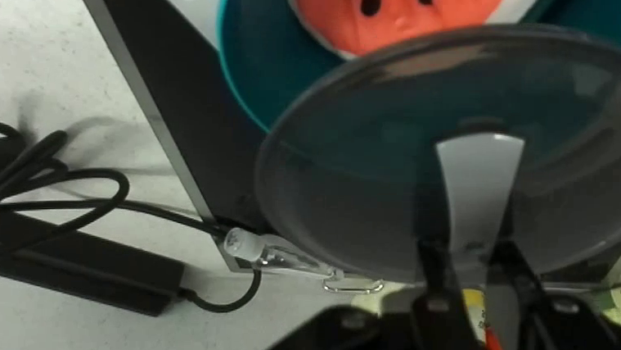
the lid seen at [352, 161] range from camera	15cm.
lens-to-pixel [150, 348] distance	53cm.
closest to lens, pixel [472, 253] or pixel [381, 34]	Pixel [472, 253].
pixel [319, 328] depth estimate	12cm.
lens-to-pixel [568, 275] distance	44cm.
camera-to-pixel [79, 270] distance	47cm.
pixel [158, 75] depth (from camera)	31cm.
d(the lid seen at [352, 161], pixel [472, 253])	4cm.
